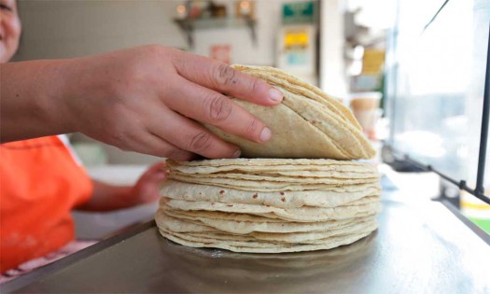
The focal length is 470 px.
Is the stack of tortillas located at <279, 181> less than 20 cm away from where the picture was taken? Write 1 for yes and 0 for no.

0

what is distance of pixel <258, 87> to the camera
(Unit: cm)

29.4 cm.

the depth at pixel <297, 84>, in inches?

12.4 in.

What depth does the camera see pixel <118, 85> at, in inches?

10.9 in.

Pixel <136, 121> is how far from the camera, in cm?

28.7 cm.

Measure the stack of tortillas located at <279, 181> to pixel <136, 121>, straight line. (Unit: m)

0.102 m.

